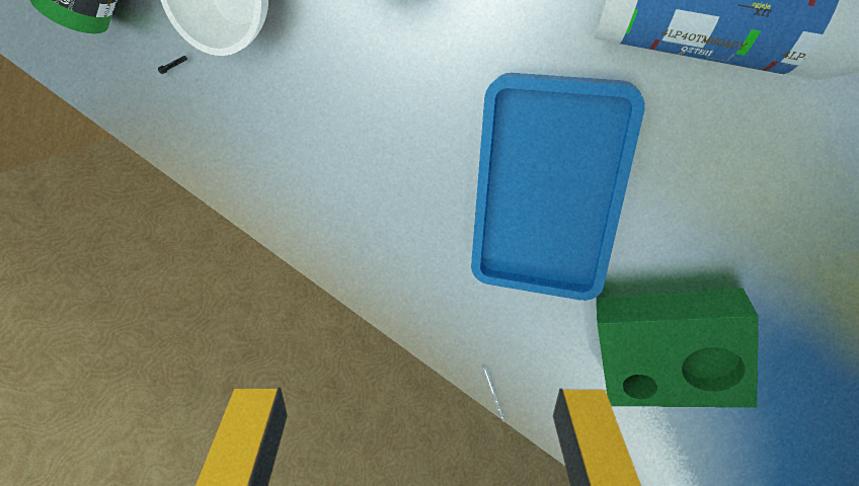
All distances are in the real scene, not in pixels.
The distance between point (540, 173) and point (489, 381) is 21 cm.
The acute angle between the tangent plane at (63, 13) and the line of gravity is 57 degrees.
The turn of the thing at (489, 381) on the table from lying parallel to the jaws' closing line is 70 degrees.
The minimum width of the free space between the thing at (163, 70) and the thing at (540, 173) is 25 cm.
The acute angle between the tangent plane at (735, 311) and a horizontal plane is 90 degrees.
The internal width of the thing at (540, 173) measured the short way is 9 cm.
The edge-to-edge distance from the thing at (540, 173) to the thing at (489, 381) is 10 cm.
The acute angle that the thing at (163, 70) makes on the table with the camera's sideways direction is 22 degrees.
